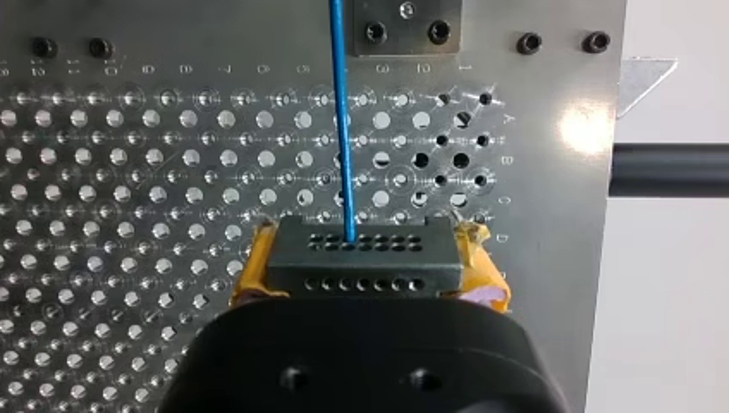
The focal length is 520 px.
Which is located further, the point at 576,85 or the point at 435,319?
the point at 576,85

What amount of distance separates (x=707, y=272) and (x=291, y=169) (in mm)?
261

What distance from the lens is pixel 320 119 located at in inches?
10.49

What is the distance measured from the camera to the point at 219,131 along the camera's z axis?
272 mm

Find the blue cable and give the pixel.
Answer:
(343,110)

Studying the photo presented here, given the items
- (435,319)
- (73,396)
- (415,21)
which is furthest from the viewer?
(73,396)

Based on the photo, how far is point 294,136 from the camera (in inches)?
10.62

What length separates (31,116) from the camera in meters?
0.279

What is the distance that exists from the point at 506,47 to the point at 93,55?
210 mm

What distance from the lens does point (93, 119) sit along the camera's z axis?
27.6 centimetres

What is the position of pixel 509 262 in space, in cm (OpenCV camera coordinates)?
(8.0, 2.3, 28.9)

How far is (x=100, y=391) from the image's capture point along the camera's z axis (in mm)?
308

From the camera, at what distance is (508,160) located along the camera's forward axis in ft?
0.910

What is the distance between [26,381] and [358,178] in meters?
0.236

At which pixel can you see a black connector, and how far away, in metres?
[361,250], 0.116 metres

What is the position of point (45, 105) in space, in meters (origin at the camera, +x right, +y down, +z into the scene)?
(-0.171, -0.061, 0.277)

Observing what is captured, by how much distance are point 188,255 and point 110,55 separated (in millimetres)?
112

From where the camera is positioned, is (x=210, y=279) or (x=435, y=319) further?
(x=210, y=279)

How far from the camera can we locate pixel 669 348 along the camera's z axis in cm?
33.1
